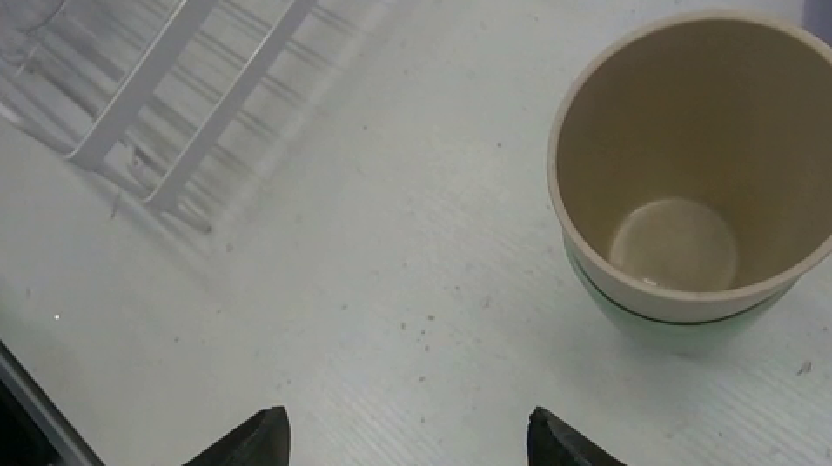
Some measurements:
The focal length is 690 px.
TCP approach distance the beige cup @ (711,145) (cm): 11.3
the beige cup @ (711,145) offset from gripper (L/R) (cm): right by 10.2
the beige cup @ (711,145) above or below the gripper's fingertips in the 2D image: above
